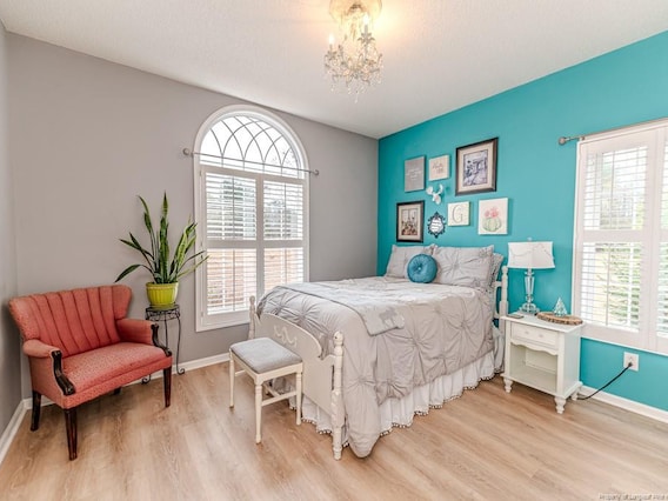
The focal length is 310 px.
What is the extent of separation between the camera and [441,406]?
7.68ft

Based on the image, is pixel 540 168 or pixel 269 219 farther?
pixel 269 219

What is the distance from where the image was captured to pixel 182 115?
10.00ft

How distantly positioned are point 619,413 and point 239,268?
3519mm

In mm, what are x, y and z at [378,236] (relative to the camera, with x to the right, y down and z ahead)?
(680, -204, 4625)

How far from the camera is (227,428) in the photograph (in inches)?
83.9

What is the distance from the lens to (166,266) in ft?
9.27

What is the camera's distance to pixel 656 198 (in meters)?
2.09

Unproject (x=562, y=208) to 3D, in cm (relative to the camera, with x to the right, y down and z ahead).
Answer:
(202, -37, 261)

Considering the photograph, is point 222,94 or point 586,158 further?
point 222,94

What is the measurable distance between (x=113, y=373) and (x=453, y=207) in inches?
135

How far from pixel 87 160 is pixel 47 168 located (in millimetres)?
261

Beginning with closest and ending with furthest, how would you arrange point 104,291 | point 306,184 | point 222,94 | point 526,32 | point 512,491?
point 512,491 < point 526,32 < point 104,291 < point 222,94 < point 306,184

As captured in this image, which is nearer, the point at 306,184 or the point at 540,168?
the point at 540,168

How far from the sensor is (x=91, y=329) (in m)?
2.44

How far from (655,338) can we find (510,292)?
3.50 feet

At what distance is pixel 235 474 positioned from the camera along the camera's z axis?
1711 mm

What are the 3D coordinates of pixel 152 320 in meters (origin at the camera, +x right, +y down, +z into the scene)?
(-1.62, 0.63, 2.83)

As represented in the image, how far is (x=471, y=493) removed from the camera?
1.53 meters

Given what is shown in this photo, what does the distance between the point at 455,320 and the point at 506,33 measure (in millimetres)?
2171

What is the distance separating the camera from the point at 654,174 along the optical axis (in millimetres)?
2107

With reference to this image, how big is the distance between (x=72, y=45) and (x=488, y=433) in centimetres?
420

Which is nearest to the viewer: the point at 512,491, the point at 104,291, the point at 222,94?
the point at 512,491
